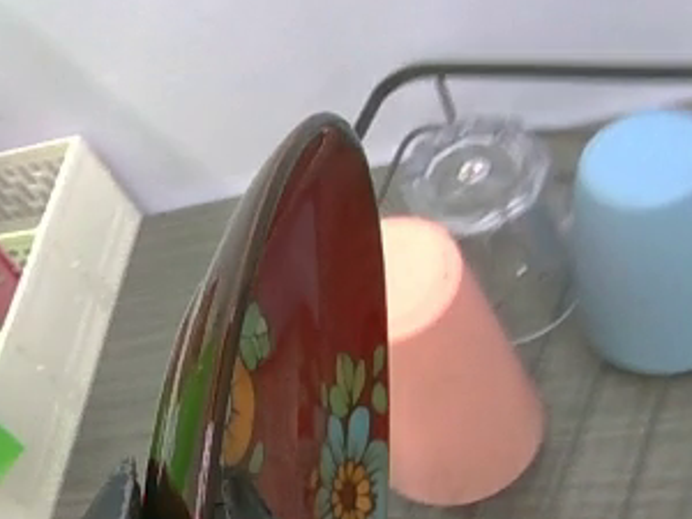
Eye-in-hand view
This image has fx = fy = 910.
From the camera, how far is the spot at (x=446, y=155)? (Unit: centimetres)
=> I'd estimate 44.5 centimetres.
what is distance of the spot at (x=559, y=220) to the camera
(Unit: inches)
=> 17.1 inches from the camera.
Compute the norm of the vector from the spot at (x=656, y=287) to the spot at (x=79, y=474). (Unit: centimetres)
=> About 34.8 centimetres, straight-line.
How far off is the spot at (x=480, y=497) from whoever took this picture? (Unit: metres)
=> The camera is 0.428 metres from the spot at (x=480, y=497).
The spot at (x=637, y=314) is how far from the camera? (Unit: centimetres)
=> Its depth is about 41.6 centimetres.
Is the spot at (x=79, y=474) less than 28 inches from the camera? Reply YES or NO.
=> YES.
